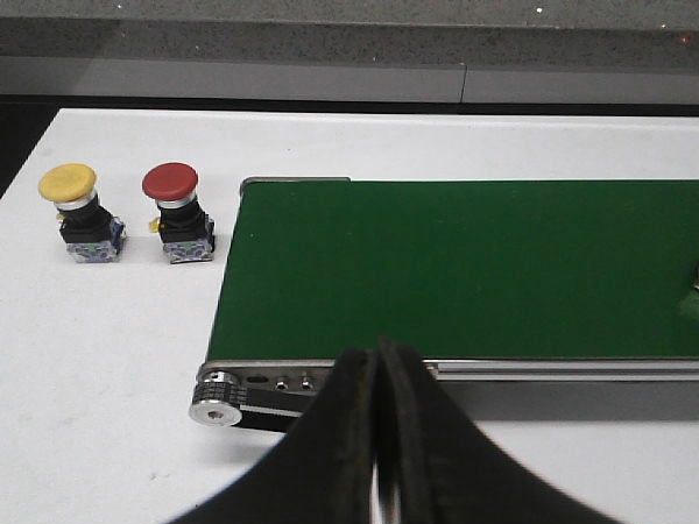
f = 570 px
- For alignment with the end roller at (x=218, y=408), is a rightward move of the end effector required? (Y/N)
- N.
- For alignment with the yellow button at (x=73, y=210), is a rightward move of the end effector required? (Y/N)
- N.
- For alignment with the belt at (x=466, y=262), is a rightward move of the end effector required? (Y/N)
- Y.
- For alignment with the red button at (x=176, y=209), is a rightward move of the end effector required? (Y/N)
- N.
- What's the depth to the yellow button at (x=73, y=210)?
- ~41.1 centimetres.
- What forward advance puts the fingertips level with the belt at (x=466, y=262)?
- ~24.2 centimetres.
